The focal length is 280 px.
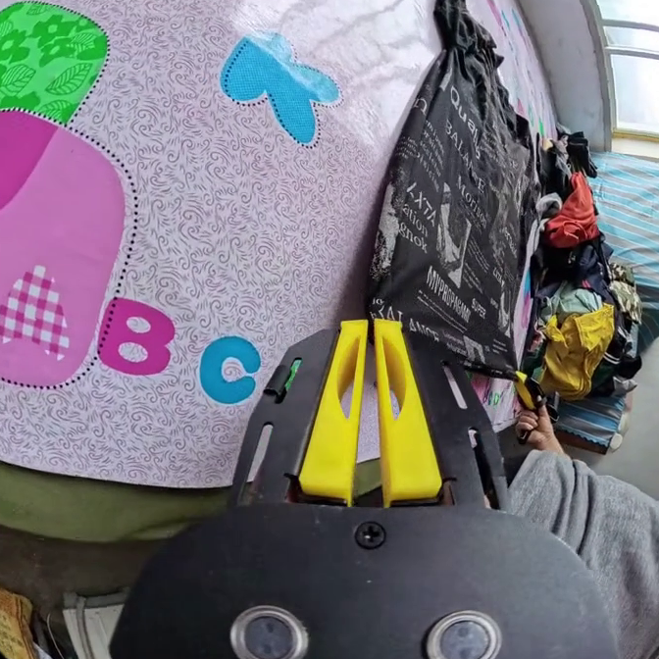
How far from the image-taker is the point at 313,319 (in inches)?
7.15

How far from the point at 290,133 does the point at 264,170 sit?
31 millimetres

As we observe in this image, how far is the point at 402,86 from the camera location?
0.620 feet

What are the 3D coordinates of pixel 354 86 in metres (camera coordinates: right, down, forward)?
(0.013, -0.180, 0.158)

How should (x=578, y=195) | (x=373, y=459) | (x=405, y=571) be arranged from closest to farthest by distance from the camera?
(x=405, y=571)
(x=373, y=459)
(x=578, y=195)

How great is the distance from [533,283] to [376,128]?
2.578ft

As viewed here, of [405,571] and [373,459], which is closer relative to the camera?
[405,571]

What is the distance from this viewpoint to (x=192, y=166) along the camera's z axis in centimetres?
11.3

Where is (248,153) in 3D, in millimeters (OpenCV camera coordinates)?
(-46, -93, 129)

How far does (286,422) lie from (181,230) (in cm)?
10.1

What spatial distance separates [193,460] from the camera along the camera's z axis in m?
0.135

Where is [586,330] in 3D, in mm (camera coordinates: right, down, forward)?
(944, 7, 738)

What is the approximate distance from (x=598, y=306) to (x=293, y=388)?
1.233 metres

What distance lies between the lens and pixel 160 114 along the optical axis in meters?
0.094

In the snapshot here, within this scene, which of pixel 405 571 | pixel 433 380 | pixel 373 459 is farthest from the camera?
pixel 373 459

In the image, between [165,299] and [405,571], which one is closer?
[405,571]

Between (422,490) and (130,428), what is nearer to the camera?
(422,490)

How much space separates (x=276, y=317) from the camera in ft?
0.529

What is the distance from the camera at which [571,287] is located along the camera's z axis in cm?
78.9

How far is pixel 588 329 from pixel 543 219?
1.514ft

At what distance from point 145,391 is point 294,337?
3.62 inches

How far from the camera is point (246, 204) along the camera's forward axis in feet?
0.444

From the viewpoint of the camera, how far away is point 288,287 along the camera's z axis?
0.539 ft
